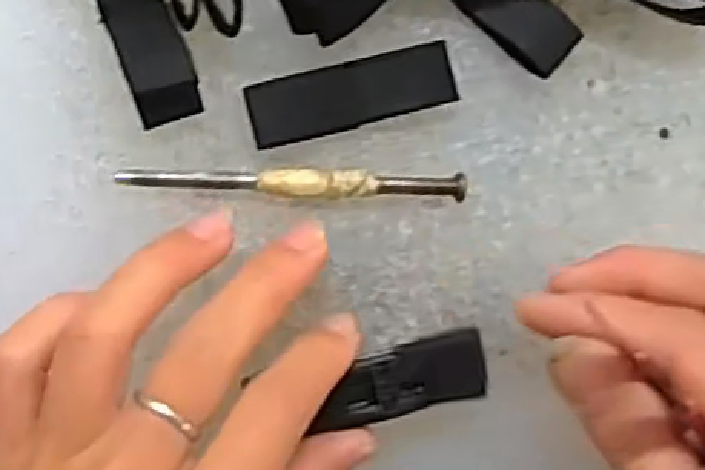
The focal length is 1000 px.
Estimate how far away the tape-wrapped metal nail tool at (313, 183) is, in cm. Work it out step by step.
Edge pixels: (113, 181), (469, 185)
Real span across the line of sight ≈ 9.6 cm
Span in the image = √((469 - 113)² + (185 - 181)²) = 356 px
Depth = focal length · real span / span in the image = 1000 · 9.6 / 356 = 27.0 cm
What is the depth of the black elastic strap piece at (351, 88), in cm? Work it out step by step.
Edge pixels: (249, 119), (452, 69)
Real span across the line of sight ≈ 5.7 cm
Span in the image = √((452 - 249)² + (119 - 69)²) = 209 px
Depth = focal length · real span / span in the image = 1000 · 5.7 / 209 = 27.3 cm
